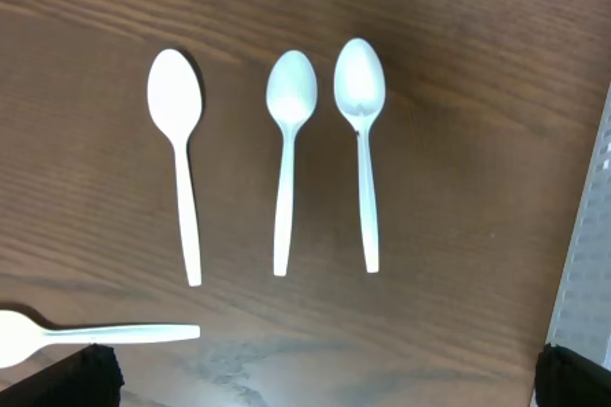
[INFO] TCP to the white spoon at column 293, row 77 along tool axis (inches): 10.6
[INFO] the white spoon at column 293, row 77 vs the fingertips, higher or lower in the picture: higher
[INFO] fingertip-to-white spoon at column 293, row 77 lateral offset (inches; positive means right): -0.8
